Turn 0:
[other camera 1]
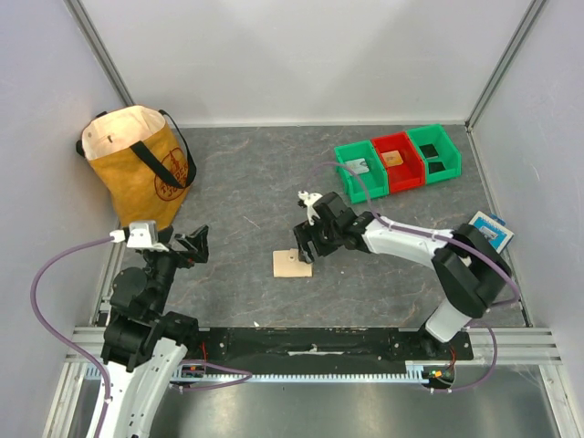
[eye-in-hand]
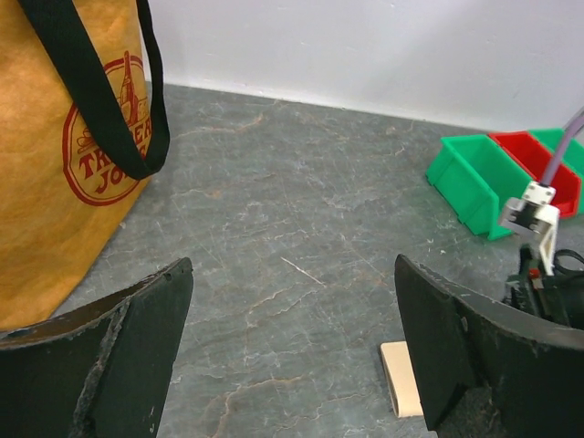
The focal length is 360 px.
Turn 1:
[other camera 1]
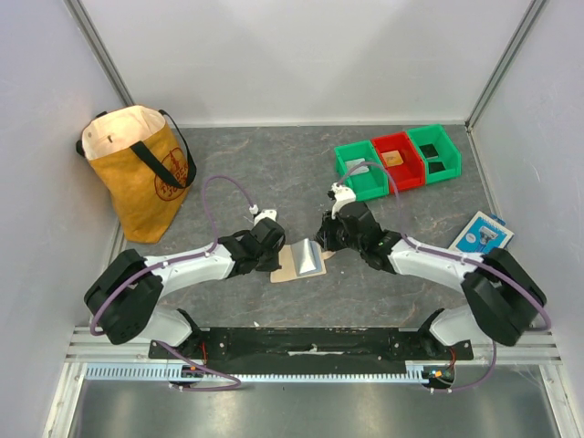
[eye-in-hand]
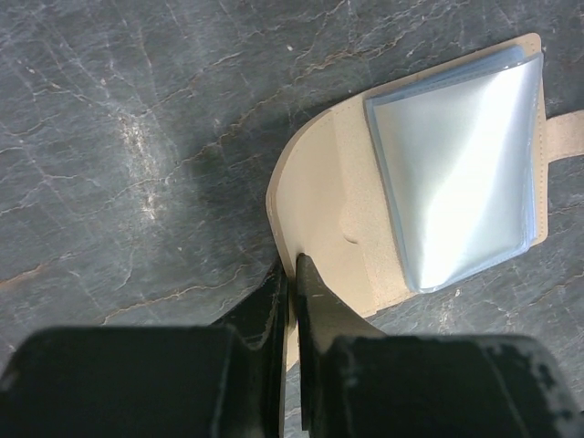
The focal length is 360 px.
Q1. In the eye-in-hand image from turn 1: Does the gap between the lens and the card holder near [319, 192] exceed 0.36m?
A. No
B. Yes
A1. A.

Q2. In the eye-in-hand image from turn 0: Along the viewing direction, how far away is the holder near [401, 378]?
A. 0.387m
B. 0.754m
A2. A.

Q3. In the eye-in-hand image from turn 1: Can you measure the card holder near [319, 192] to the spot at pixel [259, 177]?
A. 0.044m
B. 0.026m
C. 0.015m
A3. B.

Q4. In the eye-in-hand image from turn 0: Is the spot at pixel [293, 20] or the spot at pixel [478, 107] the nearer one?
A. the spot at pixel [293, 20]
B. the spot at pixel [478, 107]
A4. A.

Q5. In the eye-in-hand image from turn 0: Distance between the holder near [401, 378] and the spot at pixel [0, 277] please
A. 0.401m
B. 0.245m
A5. A.

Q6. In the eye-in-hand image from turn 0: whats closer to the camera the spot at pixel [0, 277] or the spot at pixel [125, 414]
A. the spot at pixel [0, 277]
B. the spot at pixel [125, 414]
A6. B.

